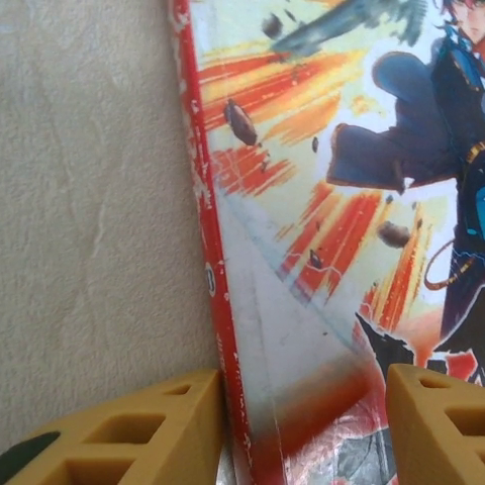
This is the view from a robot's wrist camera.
Q: For a student exercise: find the displacement, in the gripper frame, from the fingertips to the cover located at (303, 423). [inches] Answer in a sentence.
A: The move is 0.0 inches to the right, 0.2 inches down and 0.3 inches back.
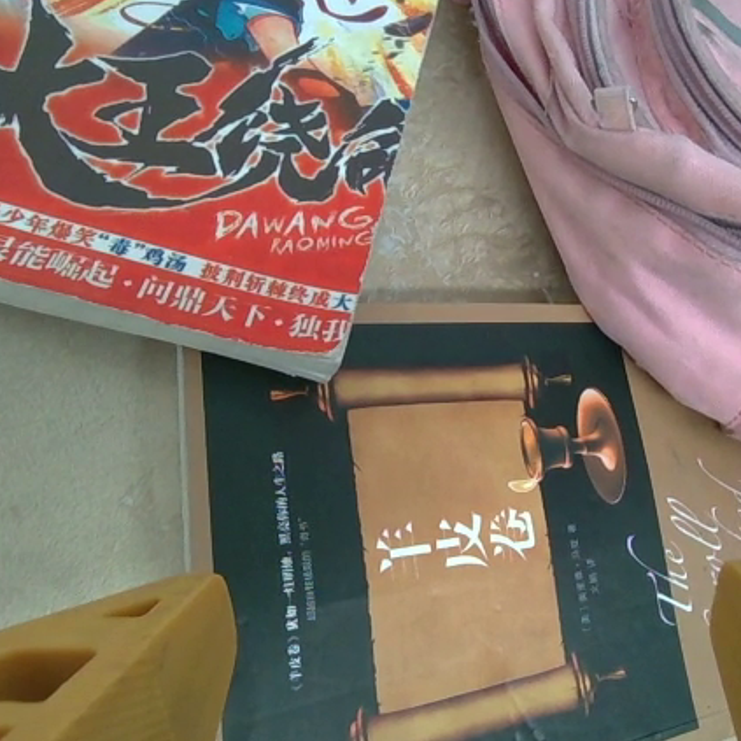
Q: For a student exercise: find the displacement, in the gripper frame, from the fingertips to the red comic book located at (170, 107). [inches] Answer in a sentence.
A: The move is 3.4 inches to the left, 1.9 inches up and 5.4 inches forward.
